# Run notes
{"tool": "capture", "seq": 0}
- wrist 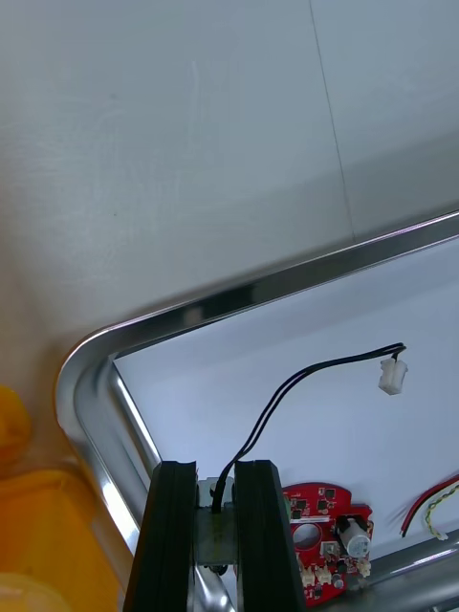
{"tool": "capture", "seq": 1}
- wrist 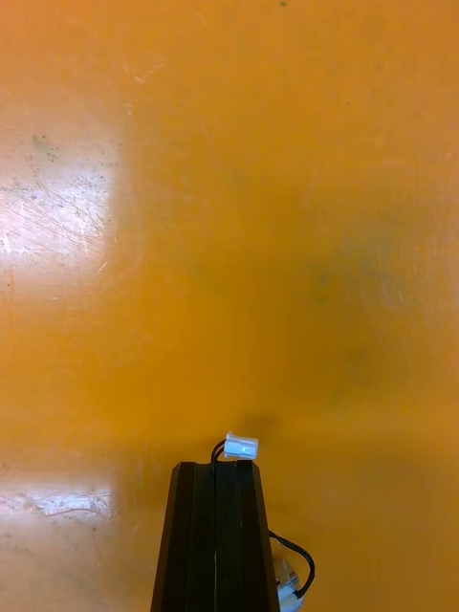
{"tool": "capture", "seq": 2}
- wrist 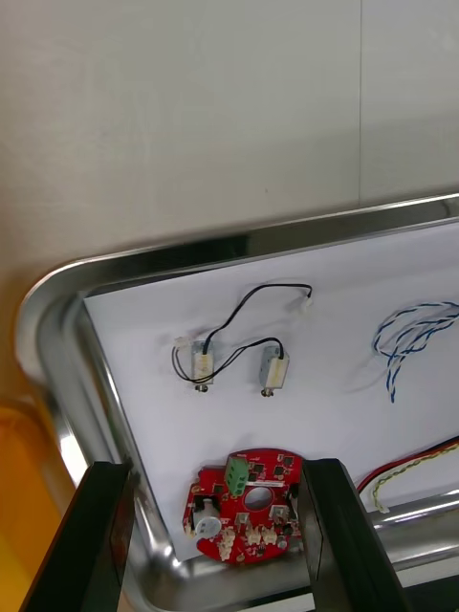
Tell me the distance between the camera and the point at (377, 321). 20.6 cm.
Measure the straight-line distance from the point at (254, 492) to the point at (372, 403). 9.5 cm.
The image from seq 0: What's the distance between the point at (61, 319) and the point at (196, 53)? 13.8 cm.
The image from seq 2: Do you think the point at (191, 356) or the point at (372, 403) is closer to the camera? The point at (191, 356).
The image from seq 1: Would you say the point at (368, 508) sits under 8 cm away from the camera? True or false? False.
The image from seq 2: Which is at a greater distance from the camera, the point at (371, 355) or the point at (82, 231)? The point at (371, 355).
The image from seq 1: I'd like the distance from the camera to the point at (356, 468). 12.1 cm.
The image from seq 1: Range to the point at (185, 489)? 9.0 cm.
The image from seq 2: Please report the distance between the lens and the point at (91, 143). 15.4 cm.
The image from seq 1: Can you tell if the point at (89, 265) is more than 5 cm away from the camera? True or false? True.
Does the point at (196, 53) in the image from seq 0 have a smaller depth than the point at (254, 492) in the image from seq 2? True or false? True.
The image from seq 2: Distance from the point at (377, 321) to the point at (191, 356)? 10.3 cm.
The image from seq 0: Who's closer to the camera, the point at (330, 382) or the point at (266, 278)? The point at (266, 278).
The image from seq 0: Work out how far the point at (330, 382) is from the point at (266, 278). 8.8 cm.
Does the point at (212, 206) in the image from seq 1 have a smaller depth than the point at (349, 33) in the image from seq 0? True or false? True.
